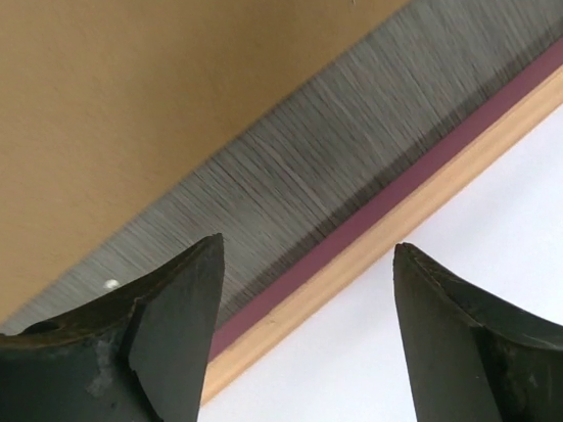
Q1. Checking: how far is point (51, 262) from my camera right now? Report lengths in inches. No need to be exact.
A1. 7 in

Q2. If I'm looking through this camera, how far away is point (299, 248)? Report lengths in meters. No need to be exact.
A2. 0.21 m

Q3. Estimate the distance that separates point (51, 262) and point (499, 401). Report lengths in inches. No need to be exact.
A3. 7 in

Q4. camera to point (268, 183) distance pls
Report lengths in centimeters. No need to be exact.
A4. 19 cm

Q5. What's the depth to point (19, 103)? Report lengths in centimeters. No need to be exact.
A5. 17 cm

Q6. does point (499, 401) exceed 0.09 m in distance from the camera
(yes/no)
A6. no

